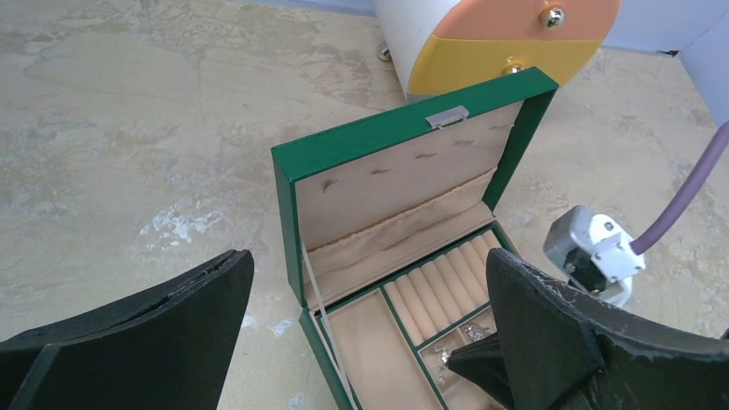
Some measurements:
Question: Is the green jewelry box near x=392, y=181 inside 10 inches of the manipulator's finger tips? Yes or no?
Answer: yes

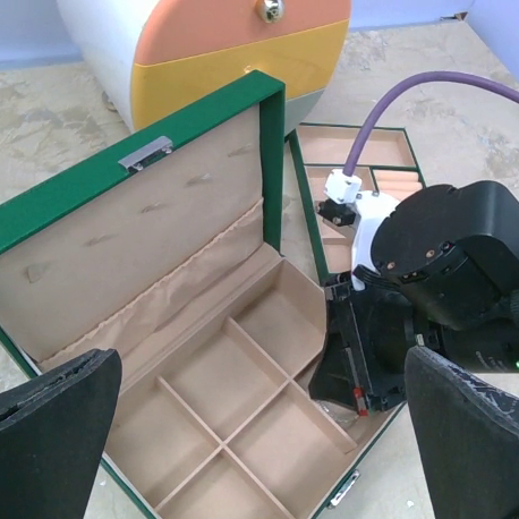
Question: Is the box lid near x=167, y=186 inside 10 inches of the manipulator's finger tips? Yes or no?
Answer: yes

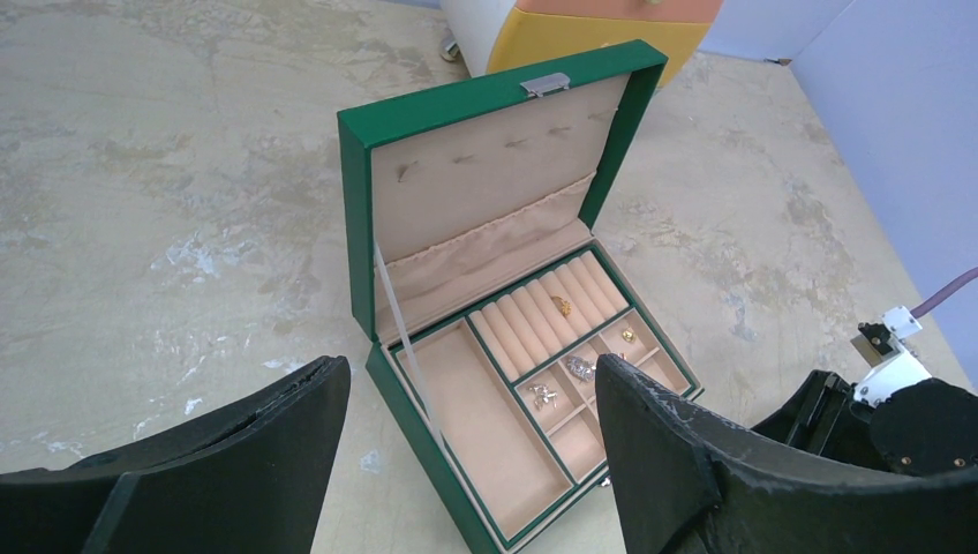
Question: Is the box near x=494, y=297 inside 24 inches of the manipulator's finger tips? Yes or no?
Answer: yes

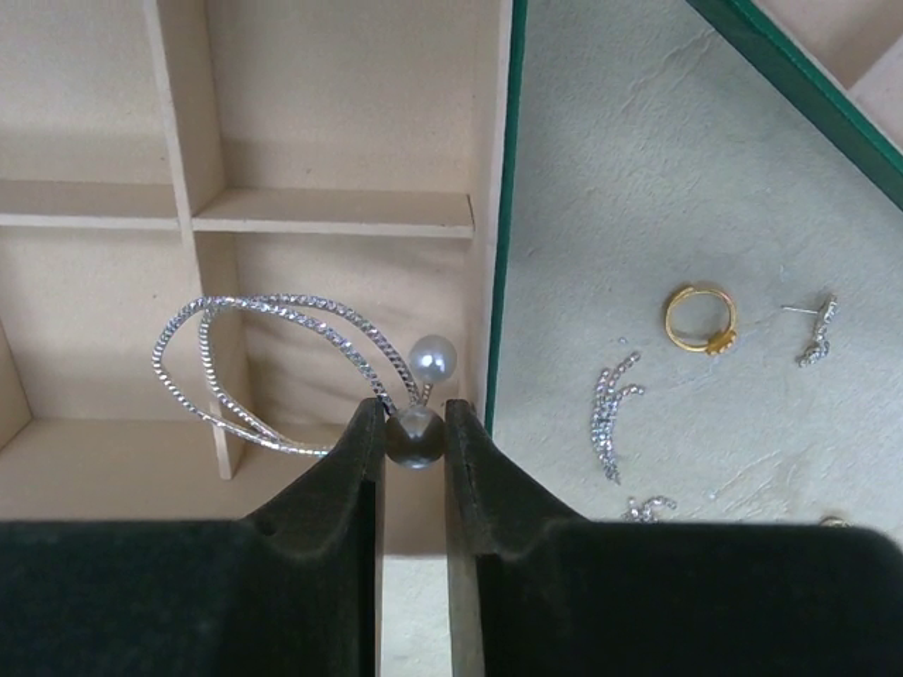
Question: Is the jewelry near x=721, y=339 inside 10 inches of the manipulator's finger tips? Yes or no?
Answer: yes

